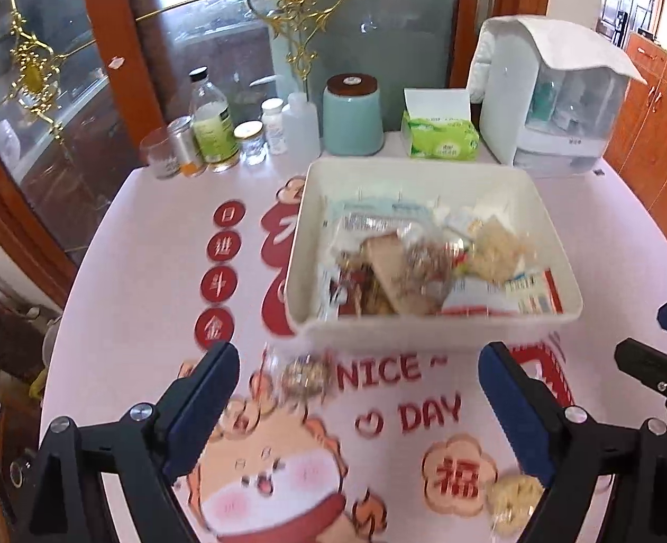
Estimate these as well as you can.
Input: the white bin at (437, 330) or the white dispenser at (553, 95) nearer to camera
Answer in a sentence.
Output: Of the white bin at (437, 330) and the white dispenser at (553, 95), nearest the camera position is the white bin.
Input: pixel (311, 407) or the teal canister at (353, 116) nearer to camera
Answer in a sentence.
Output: Of pixel (311, 407) and the teal canister at (353, 116), nearest the camera position is pixel (311, 407).
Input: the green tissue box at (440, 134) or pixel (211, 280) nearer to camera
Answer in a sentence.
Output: Of the green tissue box at (440, 134) and pixel (211, 280), nearest the camera position is pixel (211, 280).
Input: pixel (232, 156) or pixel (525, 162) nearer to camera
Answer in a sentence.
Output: Of pixel (232, 156) and pixel (525, 162), nearest the camera position is pixel (525, 162).
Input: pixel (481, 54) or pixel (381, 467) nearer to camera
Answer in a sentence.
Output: Of pixel (481, 54) and pixel (381, 467), nearest the camera position is pixel (381, 467).
